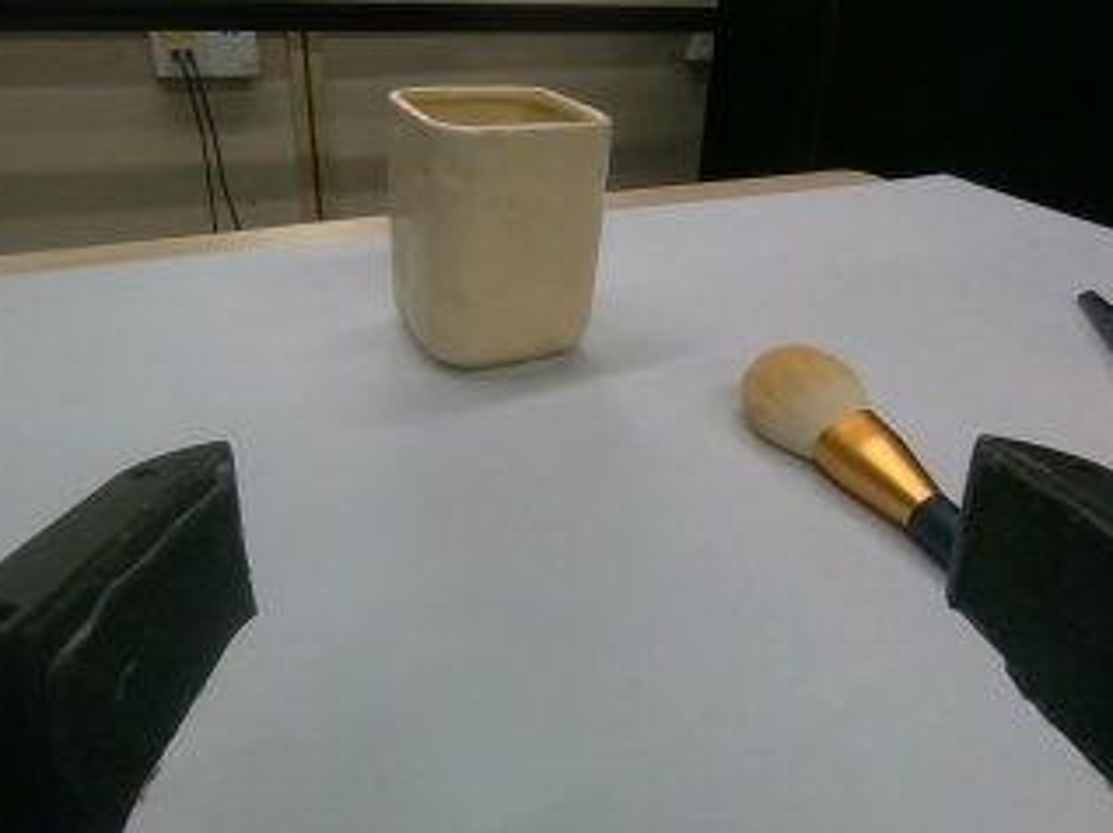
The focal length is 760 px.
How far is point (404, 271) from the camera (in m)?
0.35
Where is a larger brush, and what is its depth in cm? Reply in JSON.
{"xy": [841, 435], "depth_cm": 28.8}
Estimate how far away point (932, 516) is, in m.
0.26
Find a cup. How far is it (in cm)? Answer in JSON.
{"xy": [502, 222], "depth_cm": 31.2}
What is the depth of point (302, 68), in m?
1.40
